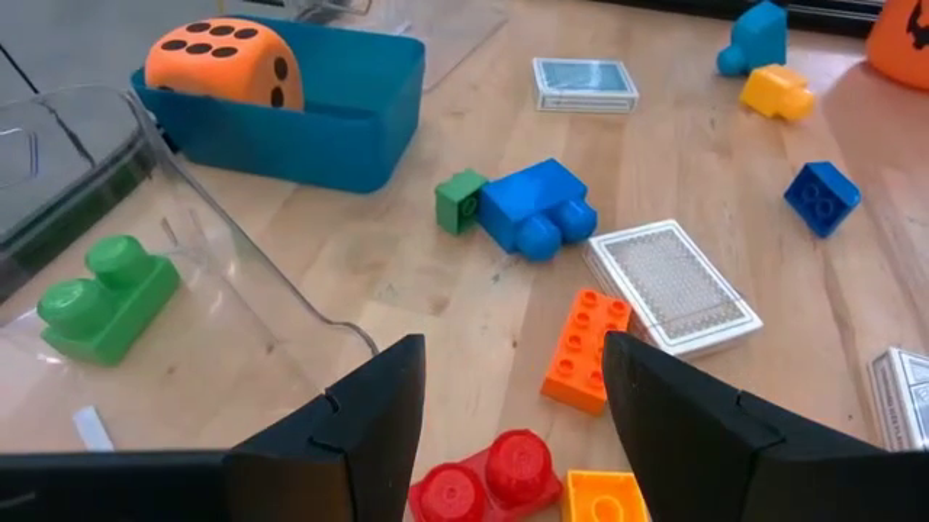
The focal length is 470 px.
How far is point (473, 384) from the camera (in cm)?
25.3
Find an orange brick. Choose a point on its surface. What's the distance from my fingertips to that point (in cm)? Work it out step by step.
Where the fingertips would meet: at (511, 347), depth ~ 11.0 cm
Orange brick: at (584, 345), depth ~ 24.8 cm
Forward = object depth - fingertip depth = 24.8 - 11.0 = 13.8 cm
Right of the fingertips ~ 5.1 cm
Down from the fingertips ~ 2.3 cm
Total distance = sqrt(forward**2 + right**2 + down**2) = sqrt(13.8**2 + 5.1**2 + 2.3**2) = 14.9 cm
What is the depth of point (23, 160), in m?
0.244
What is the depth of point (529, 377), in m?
0.257
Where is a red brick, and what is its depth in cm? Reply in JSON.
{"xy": [486, 476], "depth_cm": 19.7}
